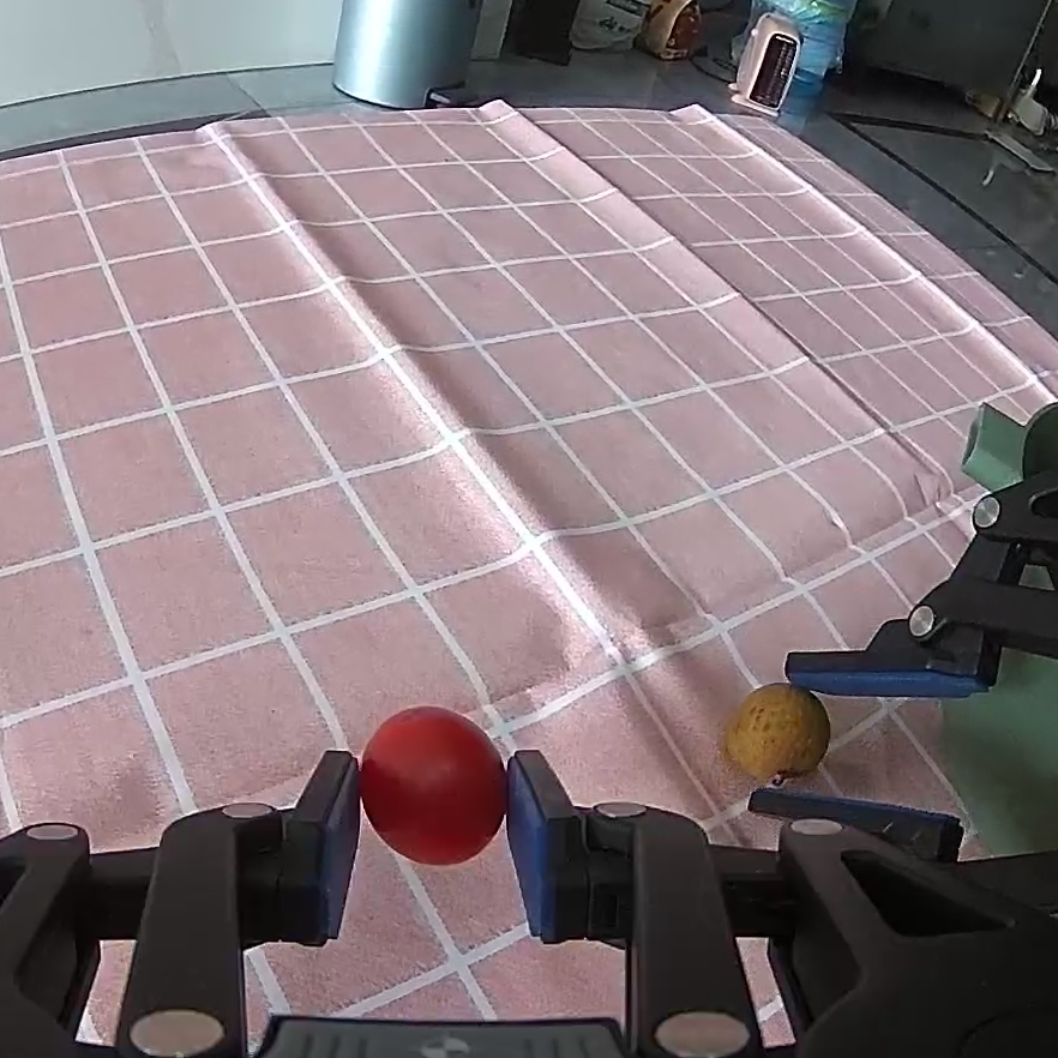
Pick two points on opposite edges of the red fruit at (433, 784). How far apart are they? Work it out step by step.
Actual span ≈ 2.8 cm
Edge pixels: (433, 707), (433, 865)
Span in the image = 865 - 707 = 158 px
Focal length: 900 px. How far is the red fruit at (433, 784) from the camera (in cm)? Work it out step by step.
Distance = focal length · actual span / span in the image = 900 · 2.8 / 158 = 15.9 cm
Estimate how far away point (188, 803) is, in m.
0.191
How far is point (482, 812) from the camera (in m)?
0.147
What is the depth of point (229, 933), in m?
0.076
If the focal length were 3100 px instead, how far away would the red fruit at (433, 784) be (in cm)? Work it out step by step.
Distance = focal length · actual span / span in the image = 3100 · 2.8 / 158 = 54.9 cm
